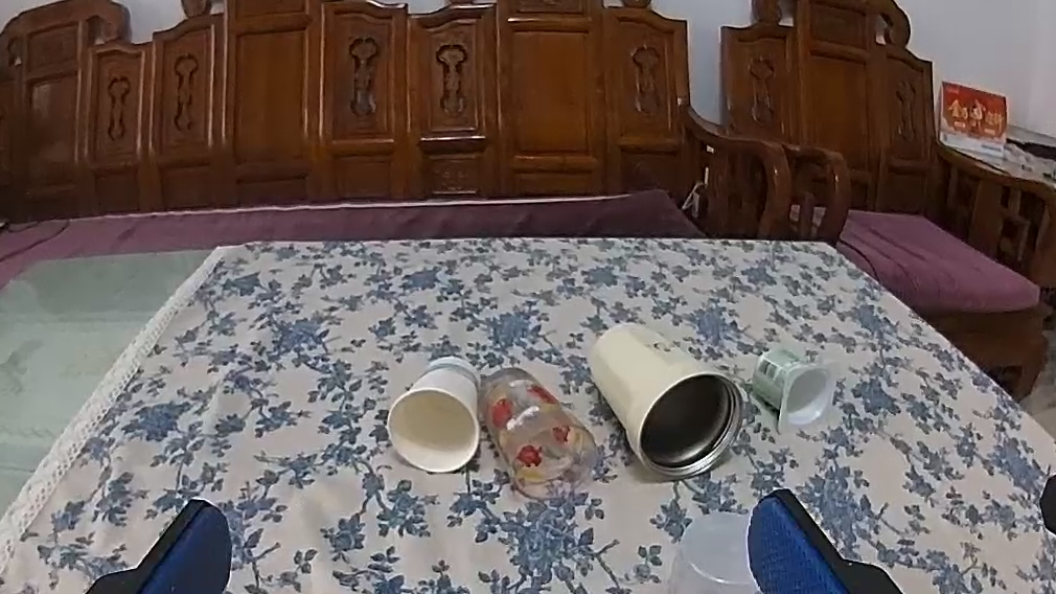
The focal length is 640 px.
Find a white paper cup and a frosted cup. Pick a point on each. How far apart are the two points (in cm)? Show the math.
White paper cup: pixel (432, 423), depth ≈ 47.6 cm
Frosted cup: pixel (711, 588), depth ≈ 28.9 cm
Gap in the image plane ≈ 16.5 cm
Depth gap = 47.6 - 28.9 = 18.7 cm
Total distance = √(gap in the image plane² + depth gap²) = √(16.5² + 18.7²) = 24.9 cm
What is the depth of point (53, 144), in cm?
149.3
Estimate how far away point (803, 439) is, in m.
0.511
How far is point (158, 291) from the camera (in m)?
0.788
